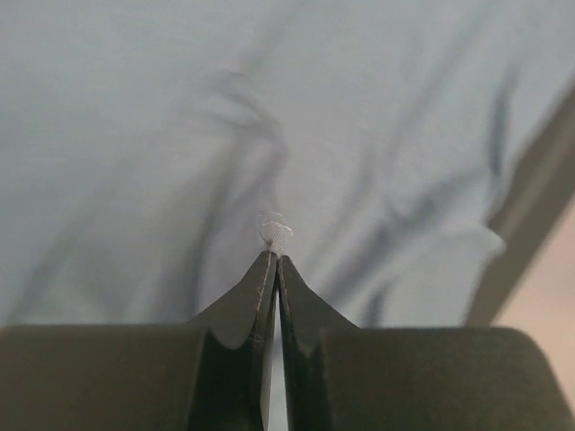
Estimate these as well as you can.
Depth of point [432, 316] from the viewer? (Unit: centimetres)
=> approximately 32.9 centimetres
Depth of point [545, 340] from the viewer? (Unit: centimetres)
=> approximately 44.6 centimetres
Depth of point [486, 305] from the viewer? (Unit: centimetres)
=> approximately 36.6 centimetres
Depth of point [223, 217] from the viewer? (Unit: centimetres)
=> approximately 21.5 centimetres
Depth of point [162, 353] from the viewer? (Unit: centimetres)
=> approximately 3.2 centimetres
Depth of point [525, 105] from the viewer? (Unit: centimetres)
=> approximately 30.9 centimetres
